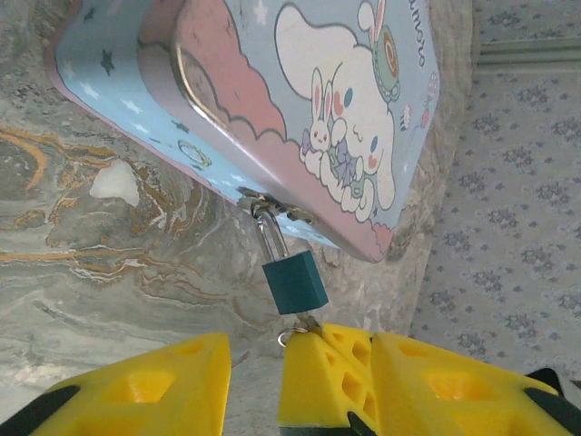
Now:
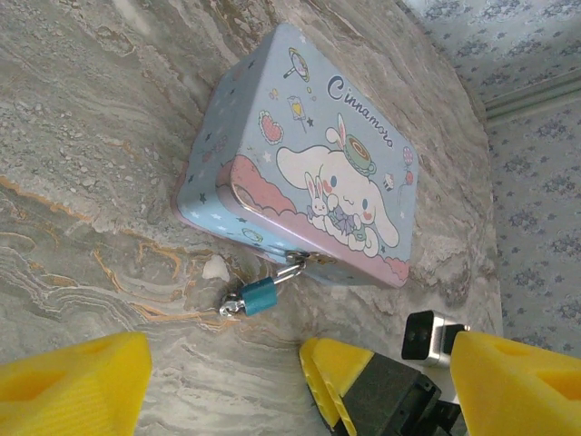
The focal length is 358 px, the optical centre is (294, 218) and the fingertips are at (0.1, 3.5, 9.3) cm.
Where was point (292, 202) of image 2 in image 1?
[284, 118]
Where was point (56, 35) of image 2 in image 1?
out of view
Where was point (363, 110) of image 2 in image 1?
out of view
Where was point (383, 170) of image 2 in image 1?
[405, 99]
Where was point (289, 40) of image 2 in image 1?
out of view
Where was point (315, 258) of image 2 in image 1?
[287, 211]
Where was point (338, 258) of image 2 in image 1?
[320, 219]
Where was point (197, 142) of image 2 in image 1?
out of view
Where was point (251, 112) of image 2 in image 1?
out of view
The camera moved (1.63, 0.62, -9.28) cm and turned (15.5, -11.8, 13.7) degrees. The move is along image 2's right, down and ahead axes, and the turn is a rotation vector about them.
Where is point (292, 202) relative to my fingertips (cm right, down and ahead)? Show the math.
Match in image 1: (284, 118)
Lens distortion: small
Without the rotation = (284, 118) rotated by (-15.5, 11.8, -13.7) degrees = (346, 213)
Shift in x = 346 − 292 = 54 px
Pixels from centre = 346 − 294 = 52 px
Depth = (focal length × move right − pixels from centre × move ahead) ÷ shift = (358 × 1.63 − 52 × (-9.28)) ÷ 54 = (583.54 − (-482.56)) ÷ 54 = 1066.1 ÷ 54 = 19.7 cm
Right of the camera = (x − centre x) × depth ÷ focal length = (292 − 294) × 19.7 ÷ 358 = -0.1 cm
Down from the camera = (y − centre y) × depth ÷ focal length = (202 − 218) × 19.7 ÷ 358 = -0.9 cm
From the fingertips = (right, down, depth) − fingertips = (-0.1, -0.9, 19.7) − (0.1, 3.5, 9.3) = (-0.2, -4.4, 10.4) cm
Between the fingers? no
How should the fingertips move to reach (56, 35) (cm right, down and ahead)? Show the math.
Match in image 1: out of view, so can't triangulate
Depth ≈ 20.0 cm
Right of the camera ≈ -13.5 cm
Down from the camera ≈ -10.4 cm
From the fingertips = (right, down, depth) − fingertips = (-13.5, -10.4, 20.0) − (0.1, 3.5, 9.3) = (-13.6, -13.9, 10.7) cm
Between the fingers? no
